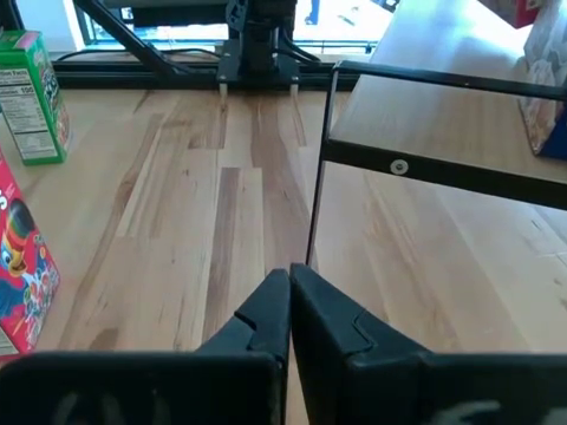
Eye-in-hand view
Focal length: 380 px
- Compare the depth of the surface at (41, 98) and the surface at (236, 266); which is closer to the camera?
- The surface at (236, 266)
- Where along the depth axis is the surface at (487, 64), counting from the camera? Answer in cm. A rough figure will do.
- About 27 centimetres
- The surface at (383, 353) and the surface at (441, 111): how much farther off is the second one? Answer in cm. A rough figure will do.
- About 15 centimetres
